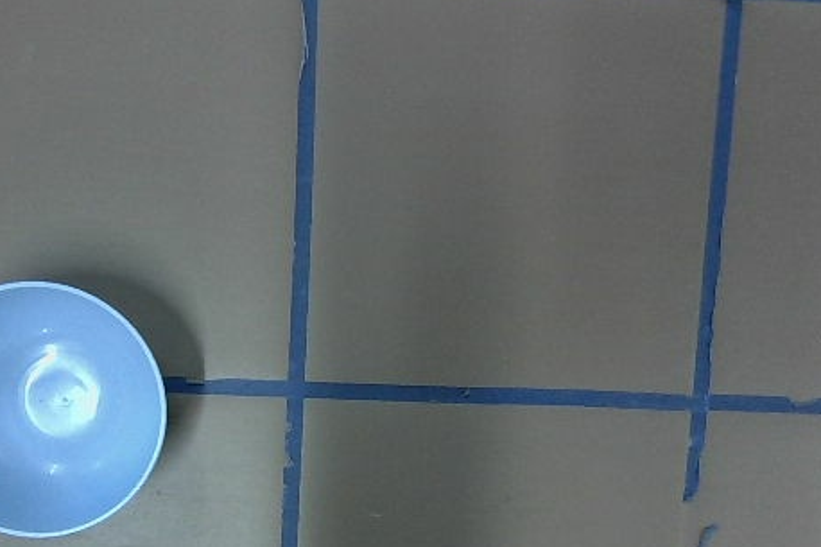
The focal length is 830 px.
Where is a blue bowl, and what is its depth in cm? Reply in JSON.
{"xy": [36, 399], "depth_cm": 49.1}
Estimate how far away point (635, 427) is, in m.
0.50
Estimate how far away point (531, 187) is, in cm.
48.5
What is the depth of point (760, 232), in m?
0.49
